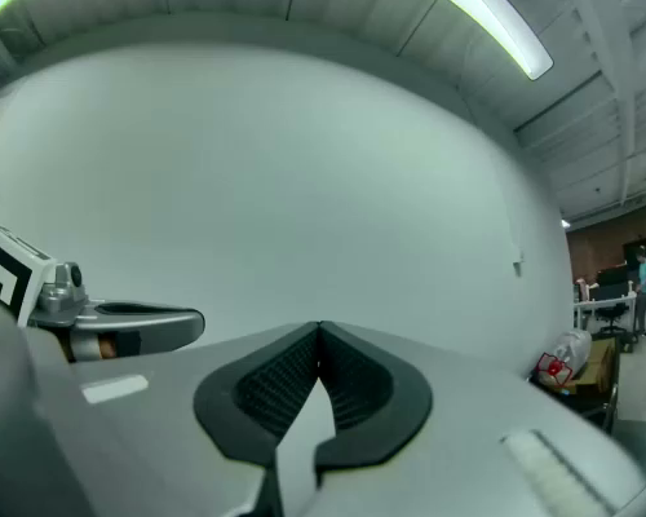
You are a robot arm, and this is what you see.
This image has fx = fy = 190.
The spot at <407, 56> has a depth from the camera of 748 mm.
Along the camera's viewing axis, the spot at <490, 135> is 890 mm out.
Seen from the camera, the spot at <468, 98> lies further off than the spot at <430, 94> by about 135 mm.
Seen from the camera, the spot at <454, 92> lies at a depth of 850 mm.
The distance of the spot at <407, 56> from the spot at <430, 94> is about 337 mm.
